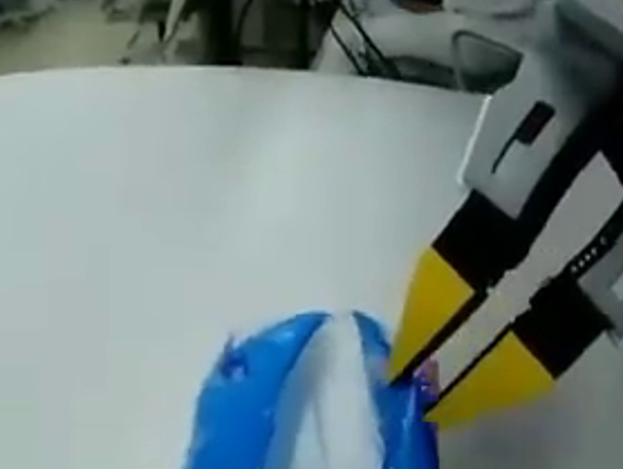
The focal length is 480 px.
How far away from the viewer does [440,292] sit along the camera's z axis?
13.9cm

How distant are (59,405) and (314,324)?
13.4 cm

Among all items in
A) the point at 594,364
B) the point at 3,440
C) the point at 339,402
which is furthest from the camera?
the point at 594,364

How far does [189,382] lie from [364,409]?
0.101 metres

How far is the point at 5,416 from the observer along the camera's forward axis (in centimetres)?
18.6

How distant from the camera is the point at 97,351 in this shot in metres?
0.222

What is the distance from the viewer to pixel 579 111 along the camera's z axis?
11.4cm

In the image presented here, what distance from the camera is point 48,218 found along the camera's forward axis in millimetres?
299

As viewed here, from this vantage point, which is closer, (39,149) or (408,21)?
(39,149)

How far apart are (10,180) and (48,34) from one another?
3618 millimetres

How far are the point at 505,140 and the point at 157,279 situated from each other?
0.205 m

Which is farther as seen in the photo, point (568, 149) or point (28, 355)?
point (28, 355)

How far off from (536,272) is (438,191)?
9.7cm

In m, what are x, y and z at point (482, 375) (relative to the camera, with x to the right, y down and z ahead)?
(0.052, 0.040, 0.130)

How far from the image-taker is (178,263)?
0.898 feet

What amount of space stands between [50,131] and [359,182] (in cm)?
29.2

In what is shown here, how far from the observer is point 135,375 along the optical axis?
0.214m

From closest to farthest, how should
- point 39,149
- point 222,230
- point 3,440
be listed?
point 3,440 → point 222,230 → point 39,149

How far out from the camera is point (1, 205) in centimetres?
30.9

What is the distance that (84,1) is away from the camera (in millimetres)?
3821

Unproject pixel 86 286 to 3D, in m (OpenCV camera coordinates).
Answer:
(-0.132, 0.029, 0.255)

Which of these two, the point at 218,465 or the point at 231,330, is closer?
the point at 218,465

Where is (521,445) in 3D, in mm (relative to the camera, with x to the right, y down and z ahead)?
(106, 99, 199)
